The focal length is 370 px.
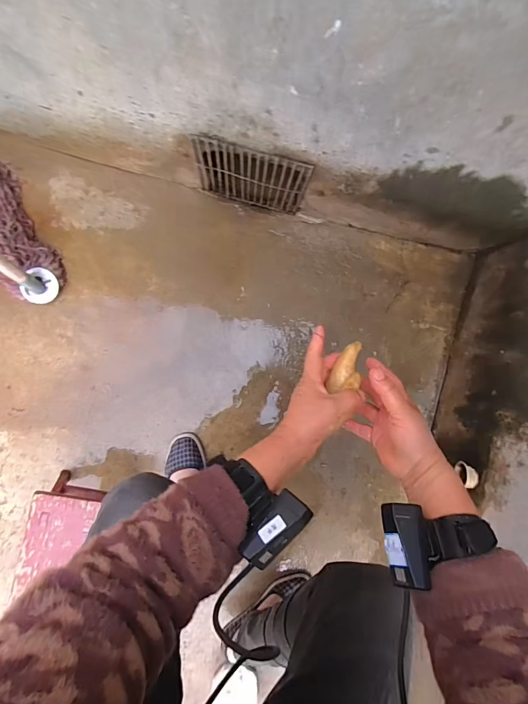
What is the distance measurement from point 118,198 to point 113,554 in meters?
0.794

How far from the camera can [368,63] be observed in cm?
44.7

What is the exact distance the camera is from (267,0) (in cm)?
40.3

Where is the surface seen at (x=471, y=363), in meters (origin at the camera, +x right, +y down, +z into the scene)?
(0.449, 0.027, 0.791)

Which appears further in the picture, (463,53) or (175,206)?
(175,206)

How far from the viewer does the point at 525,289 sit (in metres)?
0.692

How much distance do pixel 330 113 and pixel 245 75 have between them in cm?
12.9

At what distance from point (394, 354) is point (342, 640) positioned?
0.593 m

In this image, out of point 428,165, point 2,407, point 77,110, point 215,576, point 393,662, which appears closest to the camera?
point 215,576

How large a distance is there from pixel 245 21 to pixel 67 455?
845 millimetres

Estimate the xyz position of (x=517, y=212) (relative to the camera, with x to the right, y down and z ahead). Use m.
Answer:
(0.466, -0.255, 0.679)

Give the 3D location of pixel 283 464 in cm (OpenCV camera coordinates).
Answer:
(1.9, 11.3, 36.4)

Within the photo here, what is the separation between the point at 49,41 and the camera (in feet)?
1.733

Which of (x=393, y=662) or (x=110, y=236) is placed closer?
(x=393, y=662)

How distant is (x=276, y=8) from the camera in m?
0.411

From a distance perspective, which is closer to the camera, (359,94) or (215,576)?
(215,576)

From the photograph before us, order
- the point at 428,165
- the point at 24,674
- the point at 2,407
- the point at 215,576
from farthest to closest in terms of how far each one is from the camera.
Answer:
the point at 2,407 → the point at 428,165 → the point at 215,576 → the point at 24,674

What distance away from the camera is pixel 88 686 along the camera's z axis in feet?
0.662

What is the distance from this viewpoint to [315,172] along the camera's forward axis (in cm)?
70.1

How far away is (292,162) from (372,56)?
0.829ft

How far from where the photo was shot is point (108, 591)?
0.851 ft

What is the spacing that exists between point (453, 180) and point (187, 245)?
558mm

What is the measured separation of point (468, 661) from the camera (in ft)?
0.901
